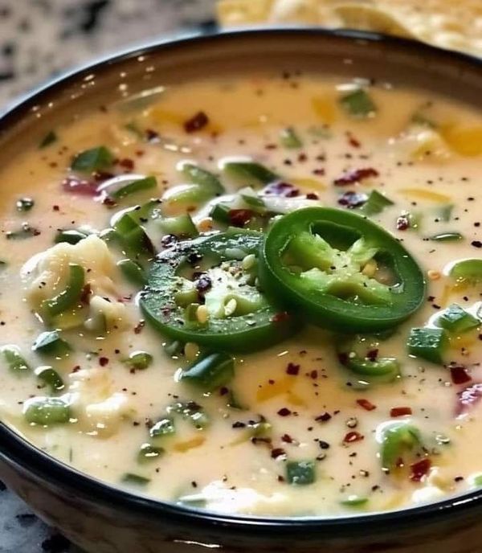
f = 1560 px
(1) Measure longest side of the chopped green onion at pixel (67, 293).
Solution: About 11 millimeters.
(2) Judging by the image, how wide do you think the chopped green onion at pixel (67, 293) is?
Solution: About 4 millimeters.
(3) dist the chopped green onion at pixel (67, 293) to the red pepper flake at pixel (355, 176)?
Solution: About 71 millimeters.
